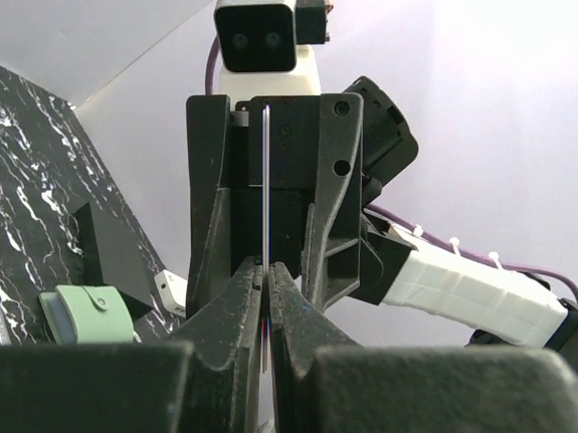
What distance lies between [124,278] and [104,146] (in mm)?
411

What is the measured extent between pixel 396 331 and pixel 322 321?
2.338 ft

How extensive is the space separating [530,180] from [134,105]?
2.465ft

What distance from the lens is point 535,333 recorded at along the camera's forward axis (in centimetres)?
40.4

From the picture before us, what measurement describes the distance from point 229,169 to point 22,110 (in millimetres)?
614

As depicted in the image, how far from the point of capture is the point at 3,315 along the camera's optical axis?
39.1cm

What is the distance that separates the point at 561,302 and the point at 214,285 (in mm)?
368

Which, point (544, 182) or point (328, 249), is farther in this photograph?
point (544, 182)

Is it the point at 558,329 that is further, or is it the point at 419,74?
the point at 419,74

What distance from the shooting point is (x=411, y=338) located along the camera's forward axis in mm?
754

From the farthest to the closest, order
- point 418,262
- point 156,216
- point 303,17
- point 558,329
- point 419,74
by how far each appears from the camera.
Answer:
point 156,216 > point 419,74 > point 558,329 > point 418,262 > point 303,17

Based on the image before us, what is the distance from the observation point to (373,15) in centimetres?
80.3

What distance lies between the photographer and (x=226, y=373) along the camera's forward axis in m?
0.046

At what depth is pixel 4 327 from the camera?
381 mm

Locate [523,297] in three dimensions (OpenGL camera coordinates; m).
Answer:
(0.207, -0.072, -0.391)

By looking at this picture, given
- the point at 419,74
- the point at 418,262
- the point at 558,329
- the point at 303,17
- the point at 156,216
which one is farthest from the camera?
the point at 156,216

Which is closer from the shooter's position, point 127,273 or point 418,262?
point 418,262

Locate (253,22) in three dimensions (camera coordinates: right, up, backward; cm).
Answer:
(-1.9, 10.1, -22.7)

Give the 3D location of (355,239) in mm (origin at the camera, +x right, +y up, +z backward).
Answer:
(35, -12, -230)

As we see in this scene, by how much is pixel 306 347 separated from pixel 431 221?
714 millimetres

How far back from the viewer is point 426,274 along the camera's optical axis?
1.168 ft

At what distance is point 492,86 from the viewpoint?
2.475ft

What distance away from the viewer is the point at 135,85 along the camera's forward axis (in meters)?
0.885
